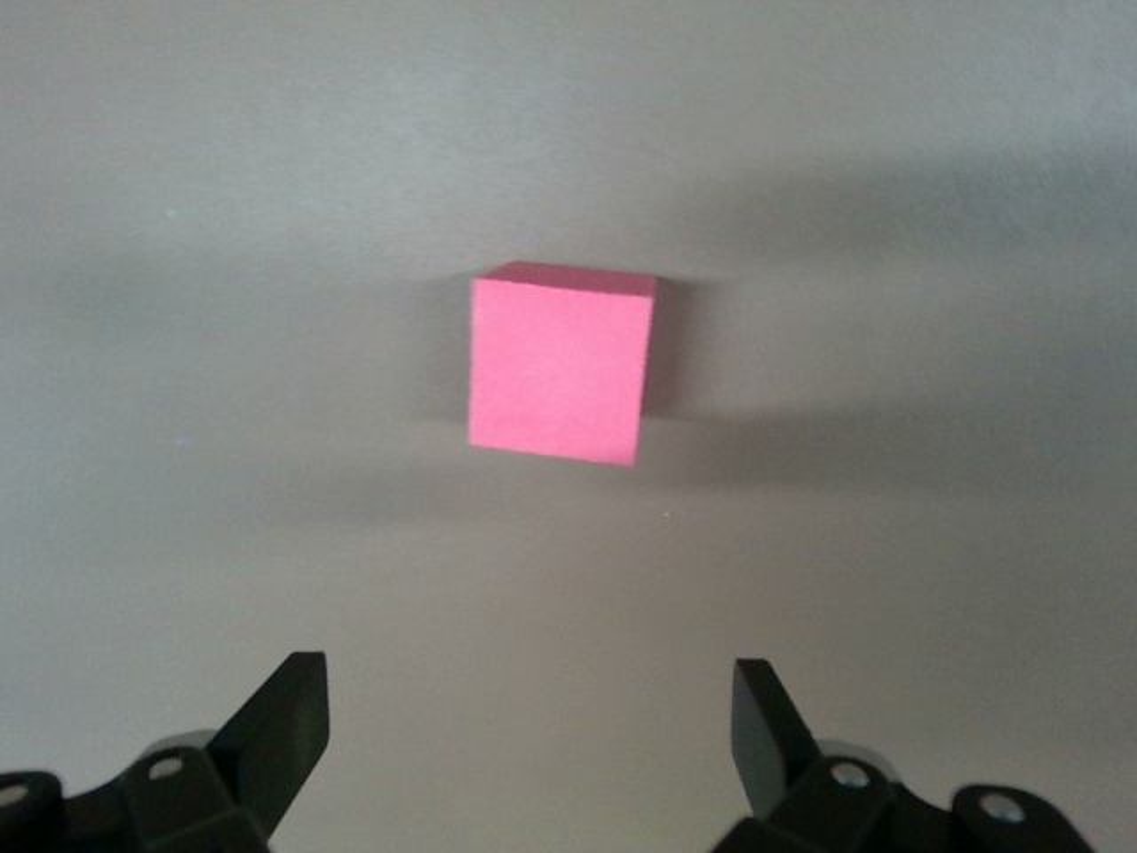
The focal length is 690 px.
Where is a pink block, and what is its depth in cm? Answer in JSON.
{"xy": [558, 336], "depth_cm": 22.9}
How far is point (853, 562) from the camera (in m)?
0.306
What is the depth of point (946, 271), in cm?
26.1
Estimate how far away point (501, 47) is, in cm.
25.5
